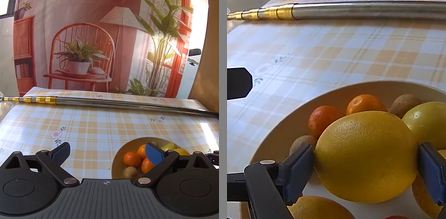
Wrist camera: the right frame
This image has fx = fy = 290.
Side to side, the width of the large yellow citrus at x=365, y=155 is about 4.5 centimetres.
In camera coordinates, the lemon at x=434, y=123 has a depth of 19.4 centimetres.
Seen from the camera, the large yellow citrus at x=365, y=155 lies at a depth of 11.6 centimetres.
